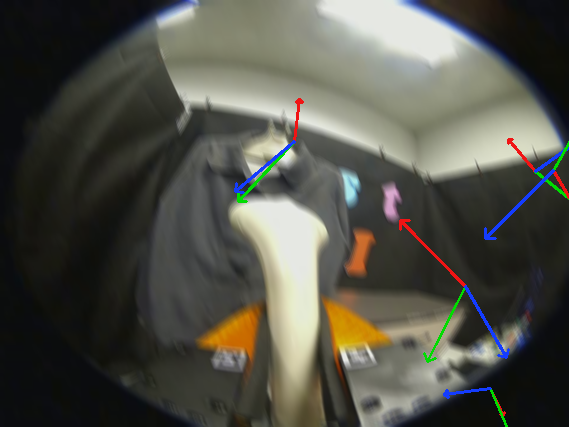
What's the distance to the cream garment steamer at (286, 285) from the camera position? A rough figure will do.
110 millimeters
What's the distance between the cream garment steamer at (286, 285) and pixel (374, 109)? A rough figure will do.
2834 millimeters
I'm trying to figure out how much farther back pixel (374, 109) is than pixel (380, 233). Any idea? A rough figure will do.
890 millimeters
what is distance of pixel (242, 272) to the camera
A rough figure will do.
366 millimeters
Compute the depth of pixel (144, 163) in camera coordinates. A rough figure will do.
788 millimeters
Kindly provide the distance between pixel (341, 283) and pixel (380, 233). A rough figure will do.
458 millimeters
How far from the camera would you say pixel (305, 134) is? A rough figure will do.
1239 millimeters
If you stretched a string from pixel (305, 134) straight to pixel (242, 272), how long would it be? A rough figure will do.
1178 millimeters
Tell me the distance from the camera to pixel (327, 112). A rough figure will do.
1858 millimeters
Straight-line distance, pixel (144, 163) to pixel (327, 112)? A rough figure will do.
1886 millimeters
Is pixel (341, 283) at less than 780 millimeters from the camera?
no
